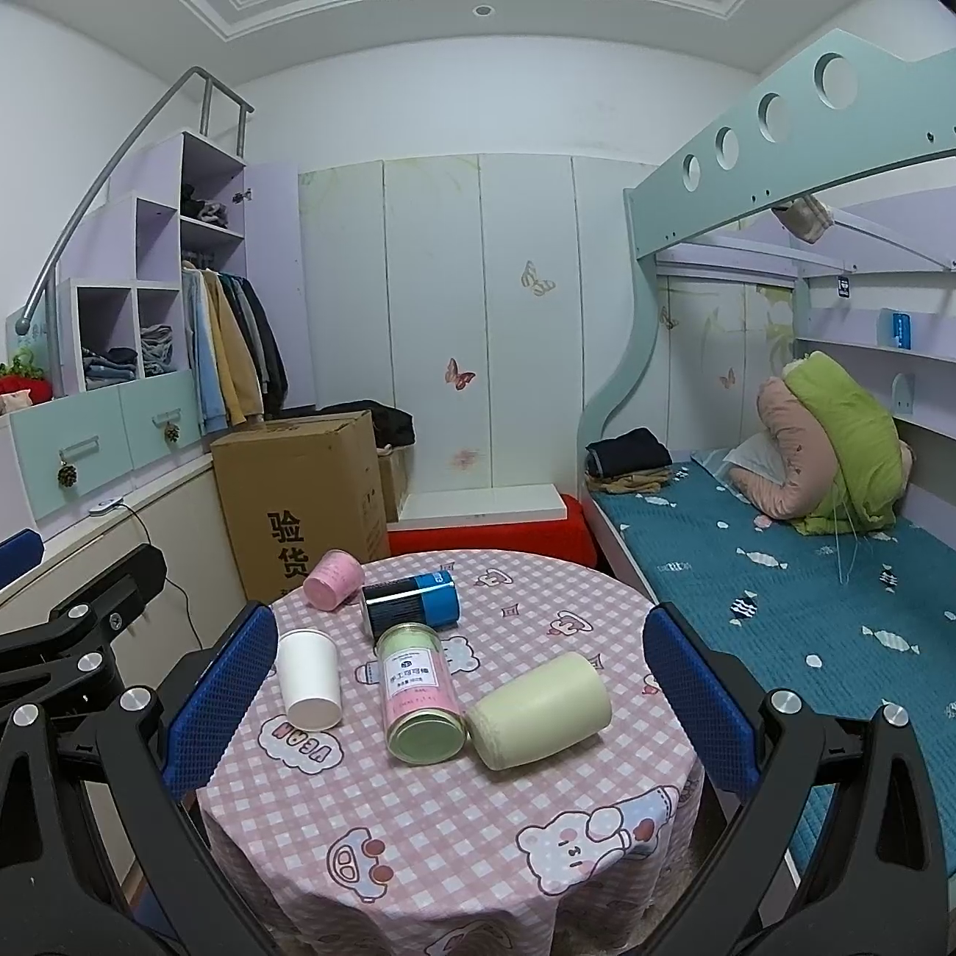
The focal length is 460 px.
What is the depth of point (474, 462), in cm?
195.7
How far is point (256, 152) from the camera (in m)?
1.544
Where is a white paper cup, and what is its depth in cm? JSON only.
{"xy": [307, 655], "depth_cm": 40.5}
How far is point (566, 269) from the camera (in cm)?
169.6
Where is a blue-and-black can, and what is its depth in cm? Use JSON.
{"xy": [426, 598], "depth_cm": 51.3}
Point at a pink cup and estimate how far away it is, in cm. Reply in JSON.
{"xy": [336, 579], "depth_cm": 58.6}
